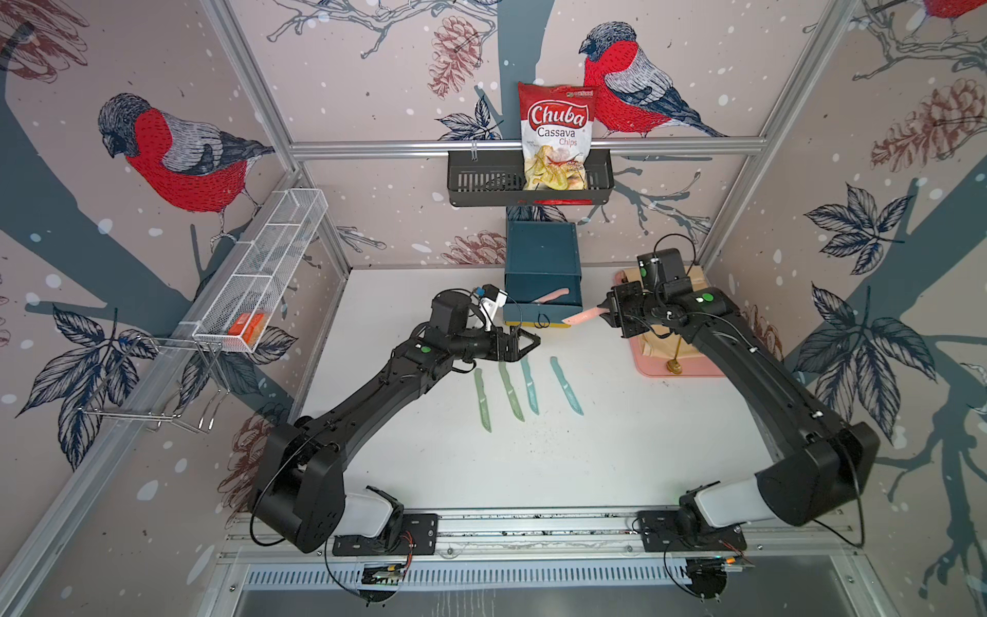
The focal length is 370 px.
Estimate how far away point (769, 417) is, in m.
0.515
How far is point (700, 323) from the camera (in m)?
0.526
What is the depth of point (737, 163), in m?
1.032
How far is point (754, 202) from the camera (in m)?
1.022
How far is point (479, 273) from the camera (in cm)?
124.7
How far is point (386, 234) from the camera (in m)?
1.192
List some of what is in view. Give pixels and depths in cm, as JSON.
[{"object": "turquoise knife", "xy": [556, 366], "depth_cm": 99.1}, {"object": "horizontal aluminium bar", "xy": [296, 143], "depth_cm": 94.4}, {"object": "aluminium frame post", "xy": [275, 121], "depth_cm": 87.6}, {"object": "black wire basket", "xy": [478, 177], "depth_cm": 95.8}, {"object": "Chuba cassava chips bag", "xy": [557, 122], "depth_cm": 83.5}, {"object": "red packet in rack", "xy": [247, 326], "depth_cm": 64.9}]
